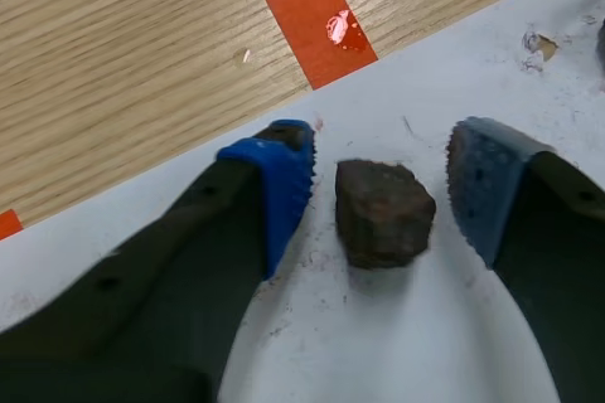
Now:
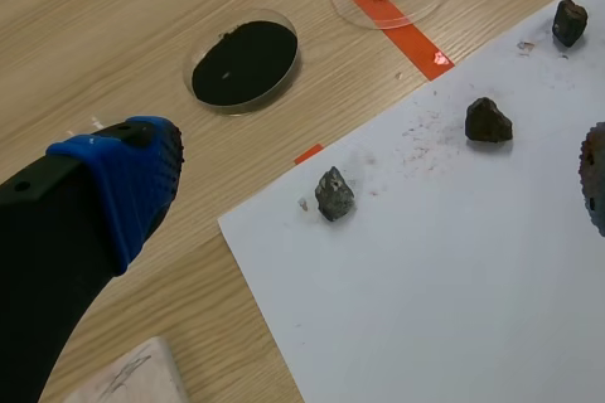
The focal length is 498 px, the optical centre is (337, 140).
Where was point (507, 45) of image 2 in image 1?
[501, 35]
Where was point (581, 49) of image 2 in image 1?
out of view
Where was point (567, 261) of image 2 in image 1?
out of view
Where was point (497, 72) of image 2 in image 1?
[467, 99]
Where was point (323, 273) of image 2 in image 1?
out of view
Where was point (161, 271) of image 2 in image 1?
out of view
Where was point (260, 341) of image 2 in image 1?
out of view
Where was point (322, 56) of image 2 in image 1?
out of view
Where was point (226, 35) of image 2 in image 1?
out of view
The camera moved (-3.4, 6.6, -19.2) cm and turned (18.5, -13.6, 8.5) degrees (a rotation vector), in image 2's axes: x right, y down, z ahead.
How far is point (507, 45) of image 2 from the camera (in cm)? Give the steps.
In image 1: (501, 35)
Lens distortion: small
With the camera's turn undone = (501, 35) rotated by (-18.5, 13.6, -8.5) degrees = (633, 161)
Disparity in x = 633 − 507 = 126 px
Pixels from centre = 633 − 337 = 296 px
Depth = (focal length × move right − pixels from centre × move ahead) ÷ disparity = (498 × (-3.4) − 296 × (-19.2)) ÷ 126 = (-1693.2 − (-5683.2)) ÷ 126 = 3990 ÷ 126 = 31.7 cm
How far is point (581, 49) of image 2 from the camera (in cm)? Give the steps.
In image 1: out of view, so can't triangulate
Estimated depth ≈ 30.7 cm
